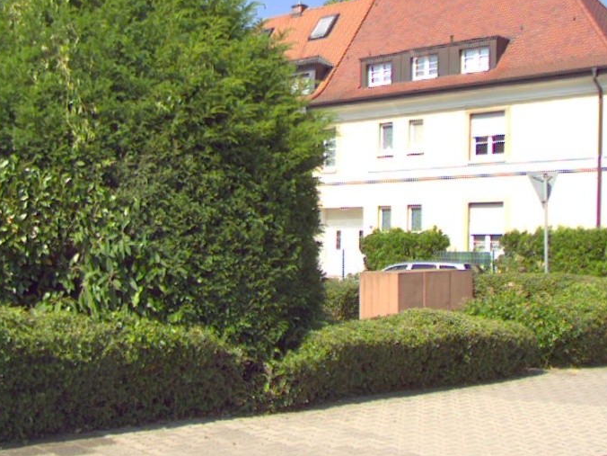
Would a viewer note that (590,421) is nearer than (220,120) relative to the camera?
No

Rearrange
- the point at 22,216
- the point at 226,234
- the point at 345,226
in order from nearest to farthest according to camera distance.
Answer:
the point at 22,216 → the point at 226,234 → the point at 345,226

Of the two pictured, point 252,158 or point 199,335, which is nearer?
point 199,335

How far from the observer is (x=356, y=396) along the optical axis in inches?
349

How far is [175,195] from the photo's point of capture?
743cm

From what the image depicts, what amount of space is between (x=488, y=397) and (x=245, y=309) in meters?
2.96

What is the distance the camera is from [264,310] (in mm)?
8074

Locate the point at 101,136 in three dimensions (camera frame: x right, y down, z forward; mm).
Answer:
(-1702, -758, 7470)

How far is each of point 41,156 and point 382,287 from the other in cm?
1095

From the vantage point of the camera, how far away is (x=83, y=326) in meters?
6.54

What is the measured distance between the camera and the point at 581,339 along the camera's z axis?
1234 cm

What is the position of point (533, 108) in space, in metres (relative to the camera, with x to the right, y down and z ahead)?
(7.47, -3.85, 32.95)

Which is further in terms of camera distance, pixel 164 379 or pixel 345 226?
pixel 345 226

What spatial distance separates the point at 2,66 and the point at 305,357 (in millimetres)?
3629

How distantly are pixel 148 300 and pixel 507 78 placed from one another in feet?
89.8

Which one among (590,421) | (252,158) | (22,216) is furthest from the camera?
(590,421)

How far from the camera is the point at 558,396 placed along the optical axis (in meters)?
9.90

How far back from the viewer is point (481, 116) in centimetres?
3407

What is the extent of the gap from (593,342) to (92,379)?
7.73 m

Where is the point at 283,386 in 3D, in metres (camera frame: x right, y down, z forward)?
(-0.19, 1.36, 8.12)

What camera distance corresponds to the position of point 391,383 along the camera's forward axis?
939 centimetres

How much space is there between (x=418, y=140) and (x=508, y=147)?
3478 millimetres

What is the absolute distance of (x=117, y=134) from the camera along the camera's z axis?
7.49 metres
